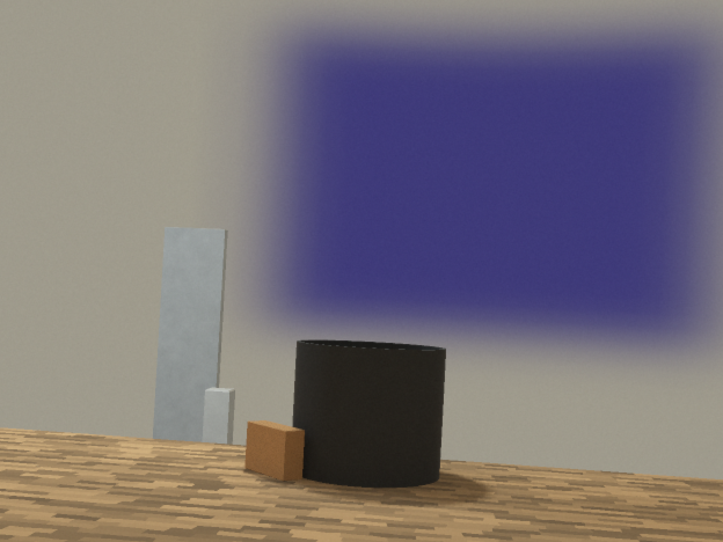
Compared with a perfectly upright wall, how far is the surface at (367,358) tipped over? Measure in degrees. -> 0
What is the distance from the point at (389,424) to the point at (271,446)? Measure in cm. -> 15.3
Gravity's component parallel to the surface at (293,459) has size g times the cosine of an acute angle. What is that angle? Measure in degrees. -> 0
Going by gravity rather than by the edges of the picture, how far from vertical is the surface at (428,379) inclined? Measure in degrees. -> 0
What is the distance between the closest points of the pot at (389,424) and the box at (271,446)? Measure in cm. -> 0.6
